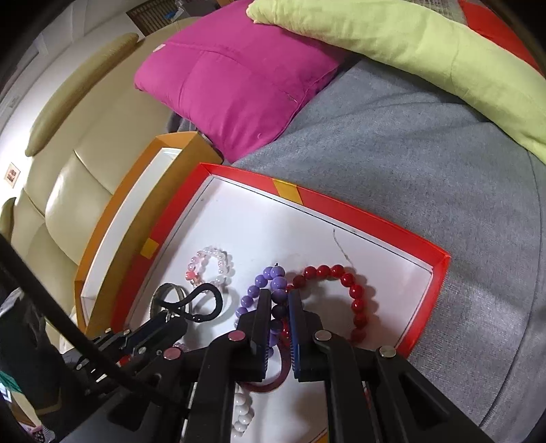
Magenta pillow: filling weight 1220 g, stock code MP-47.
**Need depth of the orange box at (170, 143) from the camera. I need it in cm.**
30.8

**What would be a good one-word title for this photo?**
Jewelry

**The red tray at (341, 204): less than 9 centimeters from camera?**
no

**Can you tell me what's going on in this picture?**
A black robotic gripper reaches into a red-rimmed box holding beaded jewelry, set on grey fabric near colourful pillows.

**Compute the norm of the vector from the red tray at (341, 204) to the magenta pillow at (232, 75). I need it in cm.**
24.0

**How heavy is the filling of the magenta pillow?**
1220 g

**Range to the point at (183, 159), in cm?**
22.8

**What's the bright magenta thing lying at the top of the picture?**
It is a pillow.

